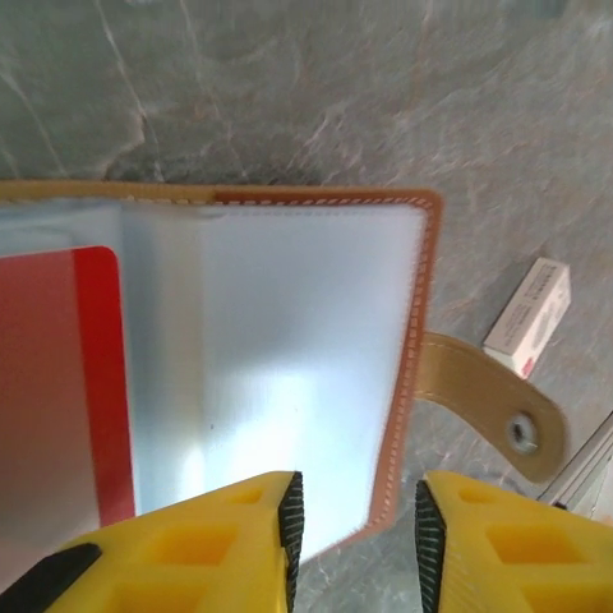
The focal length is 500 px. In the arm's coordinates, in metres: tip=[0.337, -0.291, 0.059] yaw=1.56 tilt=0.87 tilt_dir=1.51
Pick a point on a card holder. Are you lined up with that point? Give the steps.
Card holder: at (295, 372)
Going straight down, the gripper lands at: (266, 431)
Offset right in the image ≈ 0.010 m
Offset up in the image ≈ 0.011 m
Image right, in the arm's axes = (cos(yaw), sin(yaw)) = (cos(1.56), sin(1.56)) = (0.011, 1.000)
Image up, in the arm's axes = (-sin(yaw), cos(yaw)) = (-1.000, 0.011)
Move = offset right * image right + offset up * image up = 0.010 * (0.011, 1.000) + 0.011 * (-1.000, 0.011) = (-0.011, 0.010) m
Goal = tip + move = (0.337, -0.291) + (-0.011, 0.010) = (0.326, -0.281) m
Distance to move = sqrt((-0.011)^2 + 0.010^2) = 0.015 m
Lined up (within 0.02 m)? 0.015 < 0.02, so yes
